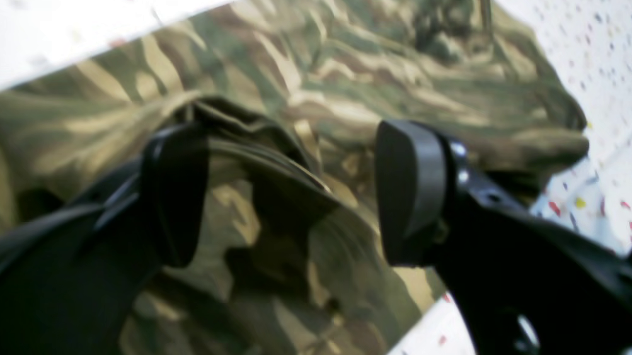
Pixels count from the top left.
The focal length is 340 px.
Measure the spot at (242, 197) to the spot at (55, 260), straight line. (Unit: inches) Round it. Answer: roughly 4 in
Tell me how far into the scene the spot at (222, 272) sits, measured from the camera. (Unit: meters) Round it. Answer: 0.16 m from the camera.
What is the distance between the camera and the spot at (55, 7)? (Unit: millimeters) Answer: Its depth is about 167 mm.
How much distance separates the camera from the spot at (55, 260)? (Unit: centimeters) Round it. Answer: The spot at (55, 260) sits about 6 cm away.
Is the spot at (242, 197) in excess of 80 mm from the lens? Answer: Yes
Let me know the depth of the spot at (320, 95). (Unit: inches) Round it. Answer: Around 9 in.
